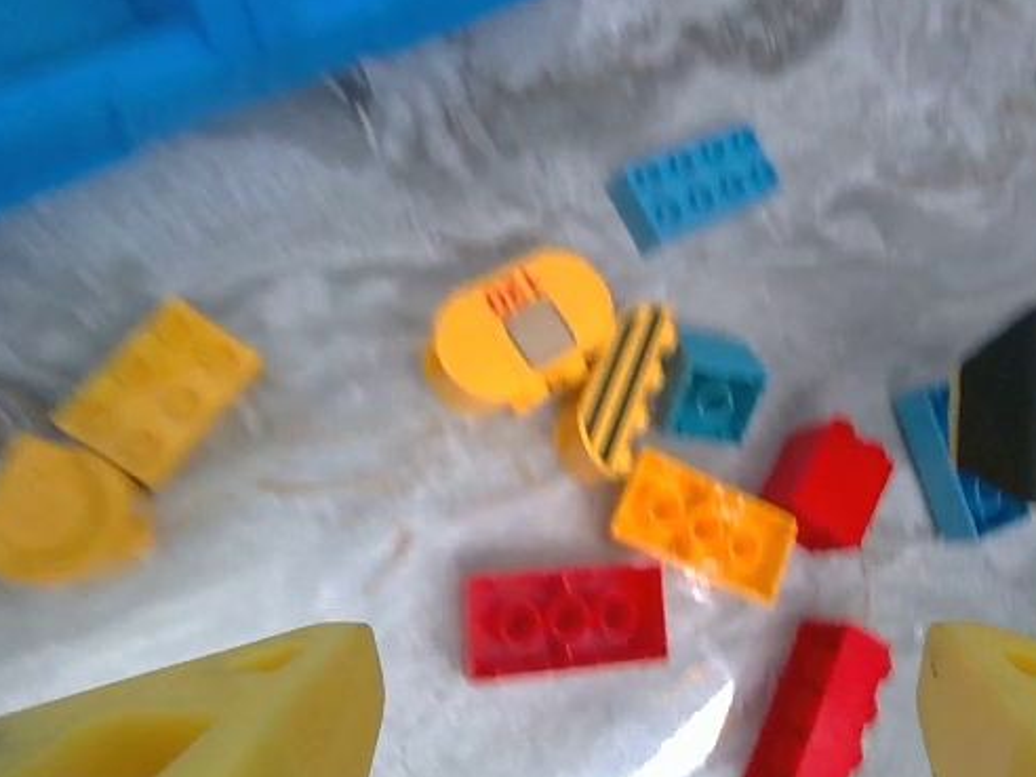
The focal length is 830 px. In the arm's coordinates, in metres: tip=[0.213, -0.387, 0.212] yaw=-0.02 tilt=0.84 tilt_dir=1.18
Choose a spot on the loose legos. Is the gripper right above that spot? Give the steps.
Loose legos: pixel (649, 487)
Spot straight below the gripper: (426, 649)
Gap right in the image ≈ 0.068 m
Gap up in the image ≈ 0.052 m
Image right, in the arm's axes = (cos(yaw), sin(yaw)) = (cos(-0.02), sin(-0.02)) = (1.000, -0.020)
Image up, in the arm's axes = (-sin(yaw), cos(yaw)) = (0.020, 1.000)
Move = gap right × image right + gap up × image up = 0.068 × (1.000, -0.020) + 0.052 × (0.020, 1.000) = (0.069, 0.051) m
Target = tip + move = (0.213, -0.387) + (0.069, 0.051) = (0.282, -0.336) m
Length of the move = √(0.069² + 0.051²) = 0.086 m
Lined up (within 0.02 m)? 0.086 ≥ 0.02, so no
